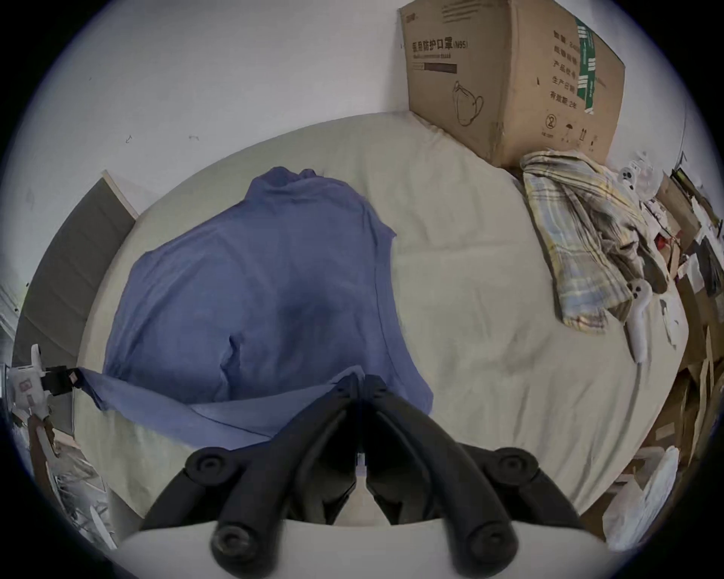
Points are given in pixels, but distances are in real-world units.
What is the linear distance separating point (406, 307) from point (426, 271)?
0.05 metres

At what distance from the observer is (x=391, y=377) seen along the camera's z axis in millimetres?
182

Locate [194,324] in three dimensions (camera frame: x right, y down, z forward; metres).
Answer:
(-0.239, 0.049, 0.242)

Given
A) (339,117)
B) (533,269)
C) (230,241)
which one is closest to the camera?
(533,269)

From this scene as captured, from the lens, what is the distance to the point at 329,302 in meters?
0.23

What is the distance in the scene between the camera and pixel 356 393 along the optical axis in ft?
0.29

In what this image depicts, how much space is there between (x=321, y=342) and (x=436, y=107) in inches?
29.59

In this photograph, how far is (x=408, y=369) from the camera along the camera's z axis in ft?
0.60

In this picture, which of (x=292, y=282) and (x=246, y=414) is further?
(x=292, y=282)

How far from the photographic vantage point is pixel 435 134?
1.562ft

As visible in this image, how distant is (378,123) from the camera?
0.57m

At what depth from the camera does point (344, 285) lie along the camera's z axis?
0.24m

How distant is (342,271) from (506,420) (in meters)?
0.24

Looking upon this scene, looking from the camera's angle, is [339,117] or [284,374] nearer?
[284,374]

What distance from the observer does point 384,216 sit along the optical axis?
11.68 inches

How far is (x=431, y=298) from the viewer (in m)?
0.22

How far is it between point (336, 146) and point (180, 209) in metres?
0.52

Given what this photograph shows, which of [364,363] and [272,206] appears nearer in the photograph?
[364,363]

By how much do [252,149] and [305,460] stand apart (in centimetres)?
93.0

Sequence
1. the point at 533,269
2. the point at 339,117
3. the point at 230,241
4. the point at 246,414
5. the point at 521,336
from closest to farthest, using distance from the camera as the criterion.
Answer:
the point at 246,414 < the point at 521,336 < the point at 533,269 < the point at 230,241 < the point at 339,117

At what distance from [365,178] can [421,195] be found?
0.372 feet

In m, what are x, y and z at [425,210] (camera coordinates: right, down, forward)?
(0.094, -0.118, 0.295)

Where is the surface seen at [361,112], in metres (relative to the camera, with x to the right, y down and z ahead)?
(-0.001, -0.730, 0.683)
